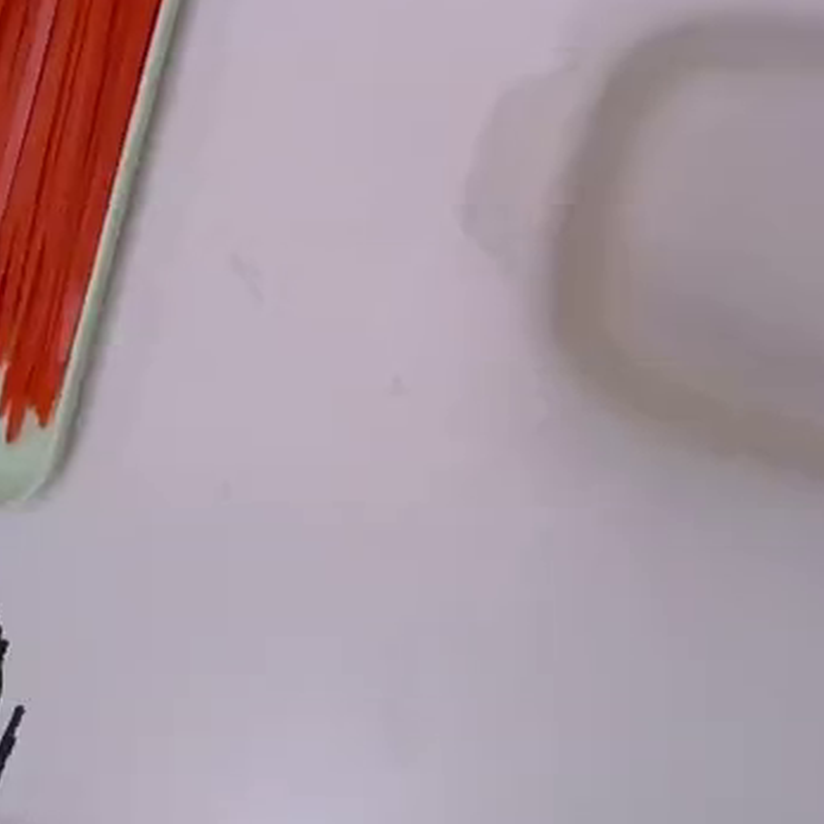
Q1. Along the gripper's pointing direction, would the shallow white container at 796,426 lie beyond a 30 centimeters advance? Reply YES or NO.
A1. NO

Q2. Exercise: find the lateral displacement from the fingertips to the shallow white container at 796,426. Measure in cm.
A2. Right: 11.5 centimeters

